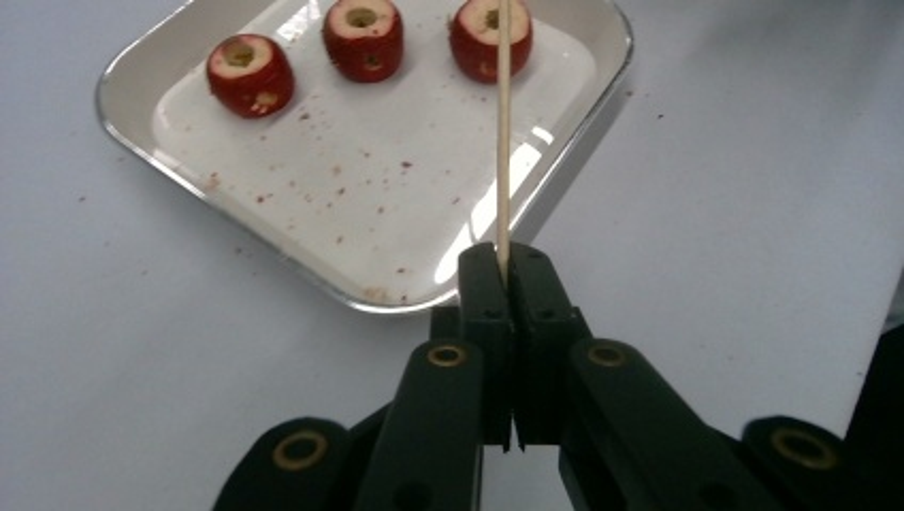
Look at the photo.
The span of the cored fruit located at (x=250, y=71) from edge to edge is three centimetres.
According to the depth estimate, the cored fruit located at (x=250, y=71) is sixteen centimetres from the camera.
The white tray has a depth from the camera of sixteen centimetres.
